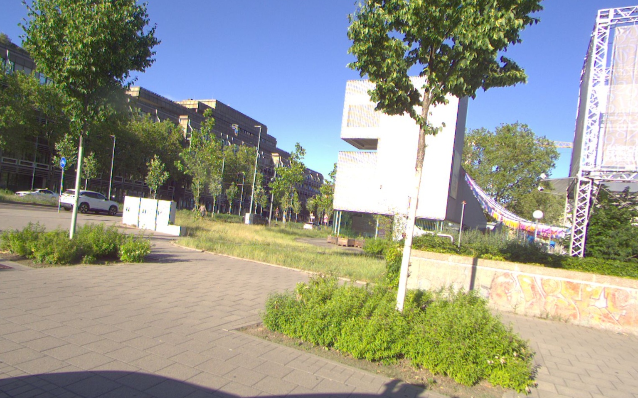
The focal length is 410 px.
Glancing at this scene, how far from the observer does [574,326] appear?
746 centimetres

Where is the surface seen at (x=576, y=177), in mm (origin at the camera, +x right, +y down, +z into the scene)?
(8901, -680, 14885)

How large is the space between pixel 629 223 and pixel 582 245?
4.74 feet

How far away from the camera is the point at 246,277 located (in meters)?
8.20

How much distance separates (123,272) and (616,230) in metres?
15.1

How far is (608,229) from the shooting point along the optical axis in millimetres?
14510

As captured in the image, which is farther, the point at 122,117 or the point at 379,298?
the point at 122,117

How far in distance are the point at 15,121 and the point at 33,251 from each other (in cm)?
5181

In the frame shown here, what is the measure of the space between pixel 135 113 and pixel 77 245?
10.6ft

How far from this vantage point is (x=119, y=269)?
7.51m

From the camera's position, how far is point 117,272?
7169mm

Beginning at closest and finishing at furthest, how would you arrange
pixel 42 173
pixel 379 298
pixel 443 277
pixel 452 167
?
pixel 379 298 → pixel 443 277 → pixel 452 167 → pixel 42 173

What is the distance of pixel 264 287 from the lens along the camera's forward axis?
24.6 ft

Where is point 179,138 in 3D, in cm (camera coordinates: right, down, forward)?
(-2664, -1111, 7758)

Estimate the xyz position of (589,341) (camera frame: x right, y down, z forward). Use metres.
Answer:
(4.12, 2.12, 6.42)

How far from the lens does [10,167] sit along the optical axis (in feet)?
196

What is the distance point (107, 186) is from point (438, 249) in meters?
78.4

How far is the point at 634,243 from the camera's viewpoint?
43.1ft

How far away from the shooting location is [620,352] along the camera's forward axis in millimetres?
6008

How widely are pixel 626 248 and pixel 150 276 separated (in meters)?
14.4

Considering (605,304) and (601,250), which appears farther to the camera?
(601,250)

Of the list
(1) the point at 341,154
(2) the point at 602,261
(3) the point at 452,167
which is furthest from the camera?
(1) the point at 341,154
